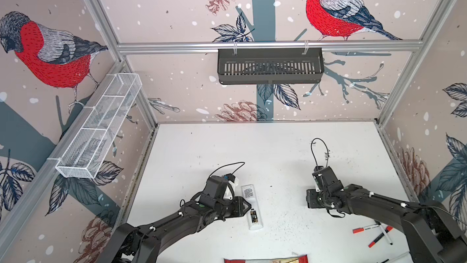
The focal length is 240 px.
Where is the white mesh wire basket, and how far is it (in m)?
(81, 159), 0.719 m
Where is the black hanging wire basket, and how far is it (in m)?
(273, 65), 1.093 m
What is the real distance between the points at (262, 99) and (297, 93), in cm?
17.3
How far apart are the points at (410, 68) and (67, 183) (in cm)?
133.9
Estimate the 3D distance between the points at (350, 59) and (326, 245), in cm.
76.1
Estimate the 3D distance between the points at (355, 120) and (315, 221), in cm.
63.8
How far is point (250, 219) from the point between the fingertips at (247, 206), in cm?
4.9
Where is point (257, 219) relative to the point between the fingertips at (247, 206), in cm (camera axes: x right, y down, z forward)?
3.7, 5.0, 0.4
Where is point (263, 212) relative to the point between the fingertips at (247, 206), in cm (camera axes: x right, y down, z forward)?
5.9, 3.2, 4.3
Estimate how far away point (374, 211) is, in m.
0.573
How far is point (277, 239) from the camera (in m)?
0.862
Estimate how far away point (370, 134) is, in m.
1.205
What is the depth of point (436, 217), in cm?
49.3
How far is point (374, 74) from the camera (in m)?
1.090
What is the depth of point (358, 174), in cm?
104.0
